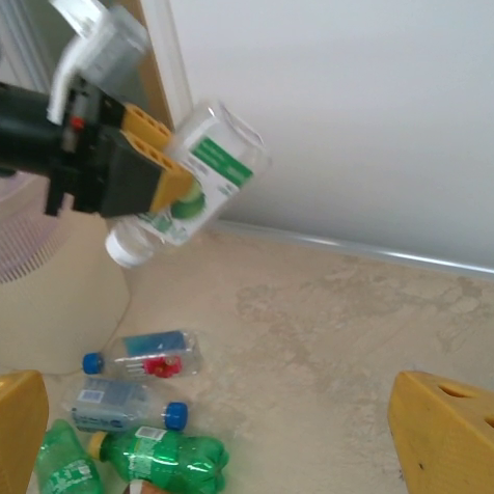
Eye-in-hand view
Question: What is the projected distance from the fingertips to the bottle at [183, 465] along the approach direction?
Answer: 20.3 cm along the approach axis.

Question: Looking at the gripper, is the bottle at [183, 465] off to its left or its right?
Answer: Easy: left.

